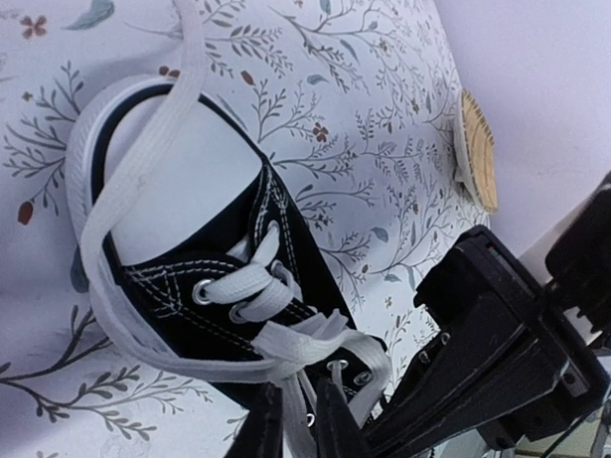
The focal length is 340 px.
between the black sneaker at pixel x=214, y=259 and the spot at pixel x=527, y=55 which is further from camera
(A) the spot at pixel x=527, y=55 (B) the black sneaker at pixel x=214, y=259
(A) the spot at pixel x=527, y=55
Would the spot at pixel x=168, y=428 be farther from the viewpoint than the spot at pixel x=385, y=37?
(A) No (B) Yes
(A) No
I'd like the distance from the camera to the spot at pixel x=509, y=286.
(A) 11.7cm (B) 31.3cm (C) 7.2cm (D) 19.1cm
(A) 11.7cm
